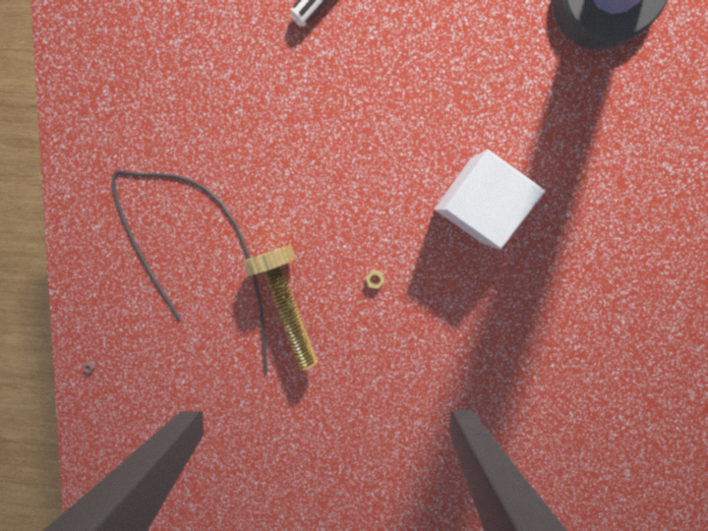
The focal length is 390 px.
[request] How far across, left or right, is the nut @ (375, 284) from the jaws?
[reply] 2.8 cm right
[request] Relative to my gripper, is point (229, 53) on the left or the right?
[reply] Left
[request] Is the bolt sitting left or right of the fingertips?
[reply] Left
[request] For alignment with the block, how should the TCP move across and up or down in its own frame?
[reply] 11.8 cm right; 7.1 cm up
